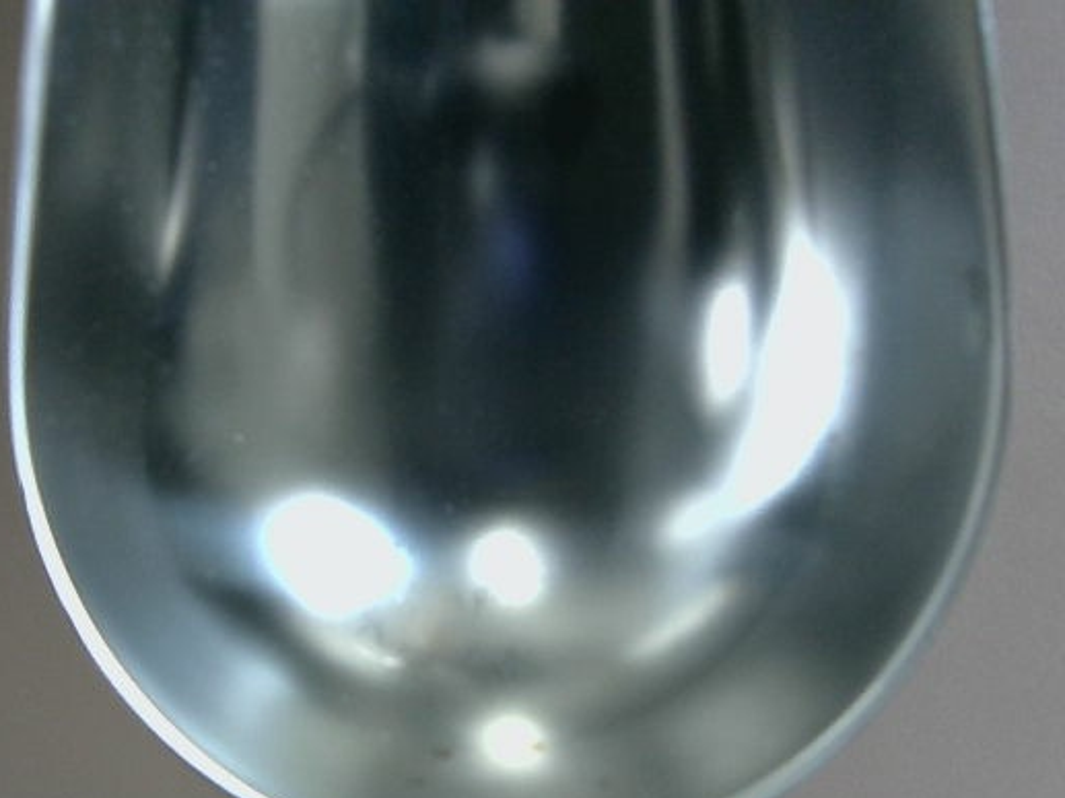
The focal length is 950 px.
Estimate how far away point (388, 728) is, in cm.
9.6
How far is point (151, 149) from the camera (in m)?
0.10
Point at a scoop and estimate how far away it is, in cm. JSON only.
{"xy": [509, 413], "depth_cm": 10.0}
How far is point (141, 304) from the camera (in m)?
0.10
